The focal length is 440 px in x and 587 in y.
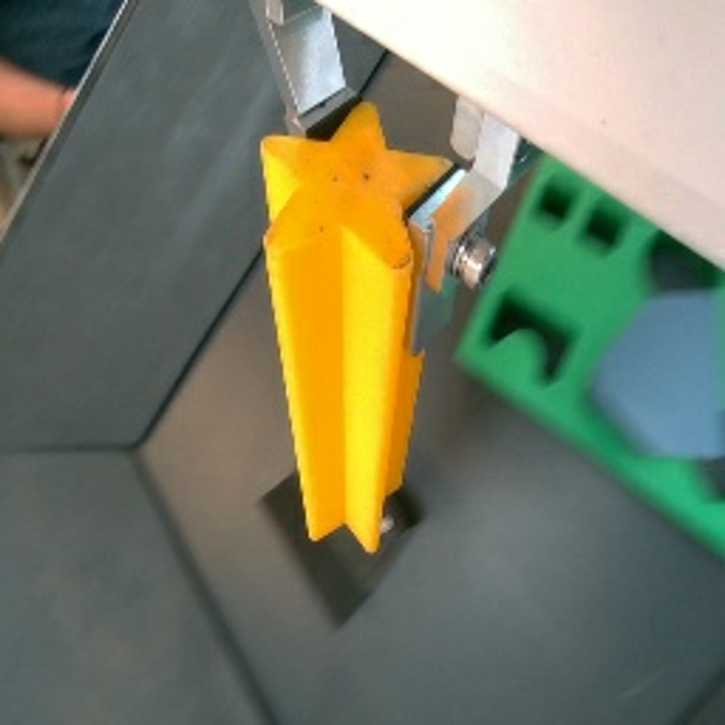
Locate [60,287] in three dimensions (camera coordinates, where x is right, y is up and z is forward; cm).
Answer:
(-32.3, 6.2, 48.2)

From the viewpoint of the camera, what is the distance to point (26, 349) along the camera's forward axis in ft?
1.612

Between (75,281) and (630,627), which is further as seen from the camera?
(75,281)

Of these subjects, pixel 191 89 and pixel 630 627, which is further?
pixel 191 89

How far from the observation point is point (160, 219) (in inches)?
18.96

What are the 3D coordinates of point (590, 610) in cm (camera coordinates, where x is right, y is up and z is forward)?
(19.1, -15.1, 35.5)

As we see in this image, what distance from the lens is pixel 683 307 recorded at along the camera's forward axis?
8.97 inches

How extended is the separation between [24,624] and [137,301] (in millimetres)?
268

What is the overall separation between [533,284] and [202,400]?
374 mm

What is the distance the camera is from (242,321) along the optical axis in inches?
20.25

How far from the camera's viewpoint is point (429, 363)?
1.403 ft

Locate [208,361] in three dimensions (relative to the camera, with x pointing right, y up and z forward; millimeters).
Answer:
(-174, 1, 525)

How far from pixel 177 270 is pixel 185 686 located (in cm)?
32.9

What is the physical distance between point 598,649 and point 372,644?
192 millimetres

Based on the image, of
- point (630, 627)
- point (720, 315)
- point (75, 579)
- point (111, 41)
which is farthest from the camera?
point (75, 579)

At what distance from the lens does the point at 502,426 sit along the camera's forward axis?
0.396 meters

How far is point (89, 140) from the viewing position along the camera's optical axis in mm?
450

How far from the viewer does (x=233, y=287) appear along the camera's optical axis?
20.29 inches

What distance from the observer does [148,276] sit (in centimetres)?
49.5

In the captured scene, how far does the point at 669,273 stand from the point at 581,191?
9.0 centimetres

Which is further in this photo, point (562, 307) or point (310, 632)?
point (310, 632)

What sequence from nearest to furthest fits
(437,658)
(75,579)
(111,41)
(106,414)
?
1. (437,658)
2. (111,41)
3. (75,579)
4. (106,414)

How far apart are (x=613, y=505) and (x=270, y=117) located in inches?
16.99
